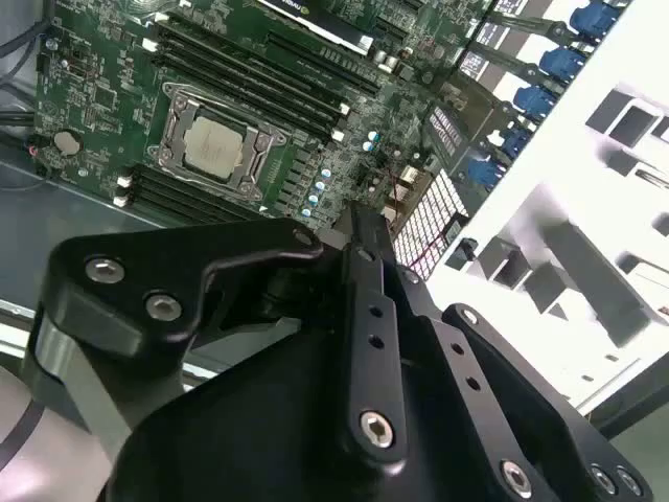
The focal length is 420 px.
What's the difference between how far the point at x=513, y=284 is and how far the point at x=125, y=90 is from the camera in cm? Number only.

5.4

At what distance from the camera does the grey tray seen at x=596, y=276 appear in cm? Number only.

32.8

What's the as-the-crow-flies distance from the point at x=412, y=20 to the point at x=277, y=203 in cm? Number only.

17.6

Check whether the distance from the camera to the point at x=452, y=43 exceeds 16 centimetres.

Yes

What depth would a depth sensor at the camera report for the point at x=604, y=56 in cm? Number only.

16.1

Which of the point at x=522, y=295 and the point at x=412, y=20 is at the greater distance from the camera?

point at x=522, y=295

